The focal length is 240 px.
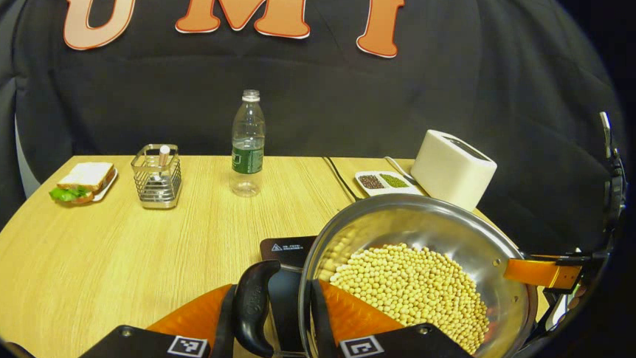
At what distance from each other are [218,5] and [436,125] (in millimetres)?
817

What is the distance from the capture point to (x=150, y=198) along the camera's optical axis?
318 mm

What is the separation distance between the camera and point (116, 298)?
163 mm

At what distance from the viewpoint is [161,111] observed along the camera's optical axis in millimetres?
549

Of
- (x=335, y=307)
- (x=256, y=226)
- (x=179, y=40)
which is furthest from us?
(x=179, y=40)

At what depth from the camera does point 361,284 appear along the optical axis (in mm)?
202

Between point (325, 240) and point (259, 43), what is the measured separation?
60.4 centimetres

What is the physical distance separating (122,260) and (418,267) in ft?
1.216

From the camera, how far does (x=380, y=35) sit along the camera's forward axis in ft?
1.849

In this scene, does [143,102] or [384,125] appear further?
[384,125]

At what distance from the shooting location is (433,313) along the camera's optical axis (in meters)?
0.172

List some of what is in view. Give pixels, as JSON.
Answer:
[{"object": "pot", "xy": [415, 285]}]

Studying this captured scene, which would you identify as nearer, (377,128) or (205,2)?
(205,2)

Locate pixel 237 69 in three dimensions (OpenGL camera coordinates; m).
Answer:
(-0.210, 0.343, -0.557)

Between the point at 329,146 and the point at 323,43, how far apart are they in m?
0.369

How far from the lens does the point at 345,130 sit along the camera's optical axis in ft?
2.421

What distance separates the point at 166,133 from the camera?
596 millimetres

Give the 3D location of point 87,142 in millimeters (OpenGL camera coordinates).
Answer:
(-737, 132, -482)
